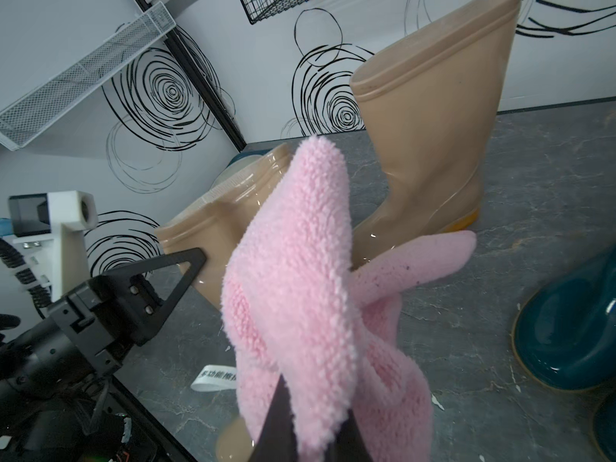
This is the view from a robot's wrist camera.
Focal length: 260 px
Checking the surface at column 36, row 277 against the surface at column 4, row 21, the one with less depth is the surface at column 36, row 277.
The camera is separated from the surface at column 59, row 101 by twenty-one inches.
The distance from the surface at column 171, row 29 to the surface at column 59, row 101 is twelve inches.
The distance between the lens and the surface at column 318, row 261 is three inches.
